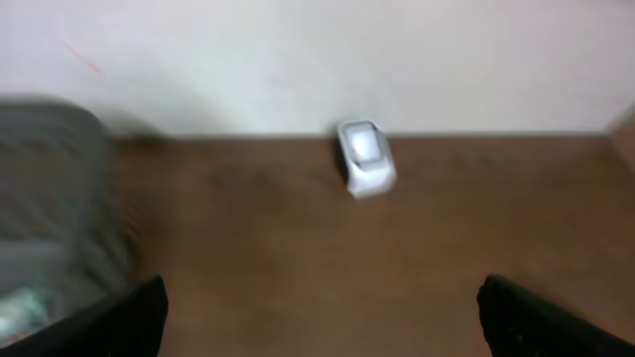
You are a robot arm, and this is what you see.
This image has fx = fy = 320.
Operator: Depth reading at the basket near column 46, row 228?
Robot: The basket near column 46, row 228 sits 0.408 m from the camera.
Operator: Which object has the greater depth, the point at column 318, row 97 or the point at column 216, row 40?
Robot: Of the point at column 318, row 97 and the point at column 216, row 40, the more distant from the viewpoint is the point at column 318, row 97.
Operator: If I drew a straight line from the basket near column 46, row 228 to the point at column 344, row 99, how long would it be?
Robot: The straight-line distance between the basket near column 46, row 228 and the point at column 344, row 99 is 0.506 m.
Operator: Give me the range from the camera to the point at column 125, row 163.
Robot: The range from the camera to the point at column 125, row 163 is 0.582 m.
